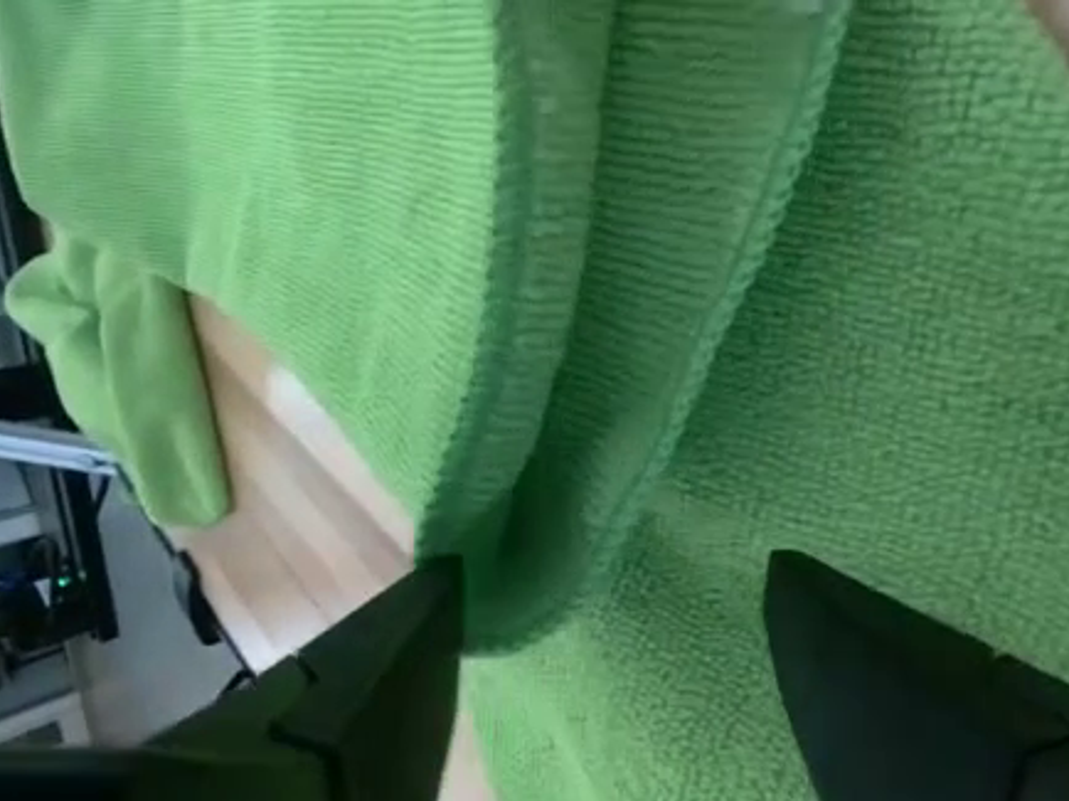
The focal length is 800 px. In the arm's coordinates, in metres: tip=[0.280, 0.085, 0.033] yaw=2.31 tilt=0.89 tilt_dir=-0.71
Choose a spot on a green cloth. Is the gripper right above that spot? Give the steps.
Green cloth: at (725, 287)
Going straight down, the gripper lands at: (761, 508)
Error right in the image ~ -0.005 m
Error up in the image ~ 0.036 m
Image right, in the arm's axes = (cos(yaw), sin(yaw)) = (cos(2.31), sin(2.31)) = (-0.674, 0.739)
Image up, in the arm's axes = (-sin(yaw), cos(yaw)) = (-0.739, -0.674)
Move = error right * image right + error up * image up = -0.005 * (-0.674, 0.739) + 0.036 * (-0.739, -0.674) = (-0.023, -0.028) m
New position = tip + move = (0.280, 0.085) + (-0.023, -0.028) = (0.257, 0.057) m
Length of the move = sqrt((-0.023)**2 + (-0.028)**2) = 0.036 m
Lined up (within 0.02 m)? 0.036 >= 0.02, so no
